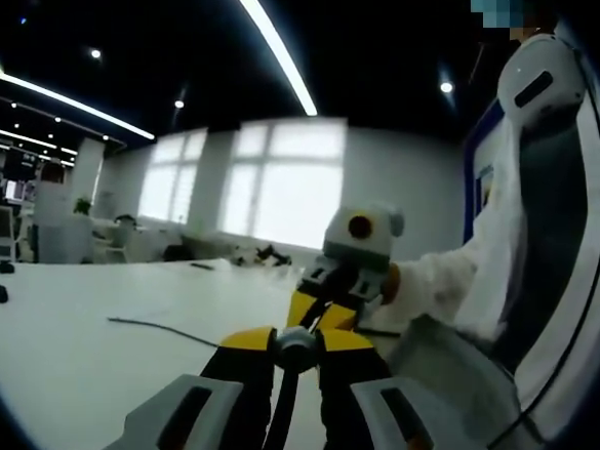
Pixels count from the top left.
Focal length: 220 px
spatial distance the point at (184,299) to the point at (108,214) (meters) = 5.1
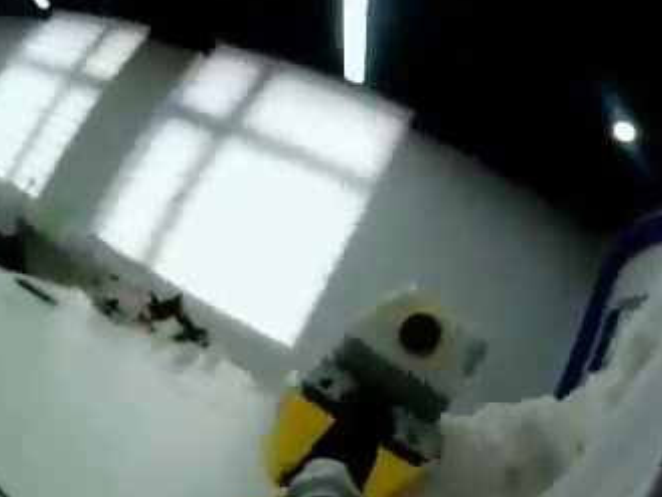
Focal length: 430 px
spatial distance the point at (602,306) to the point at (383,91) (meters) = 2.0
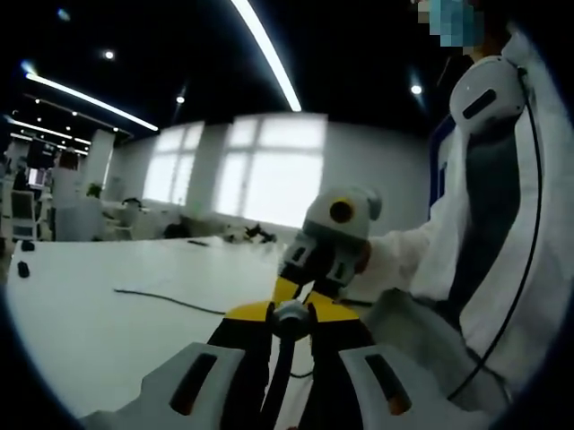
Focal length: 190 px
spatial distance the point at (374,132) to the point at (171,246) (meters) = 2.8
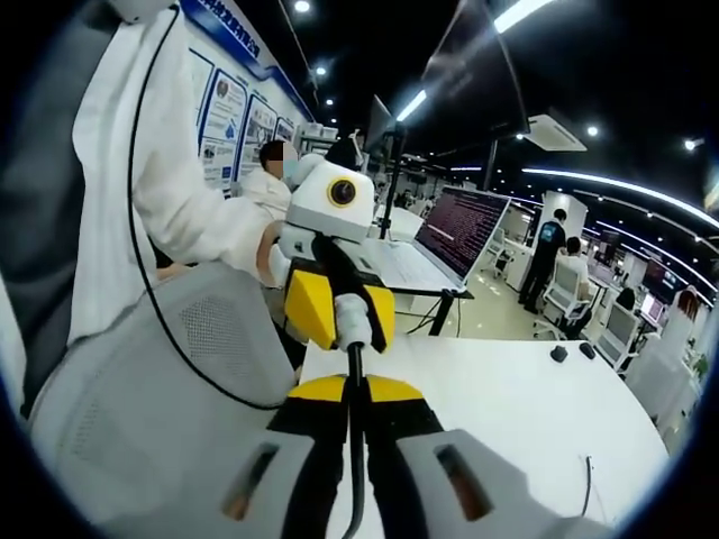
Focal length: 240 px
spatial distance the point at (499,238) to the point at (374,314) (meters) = 4.7
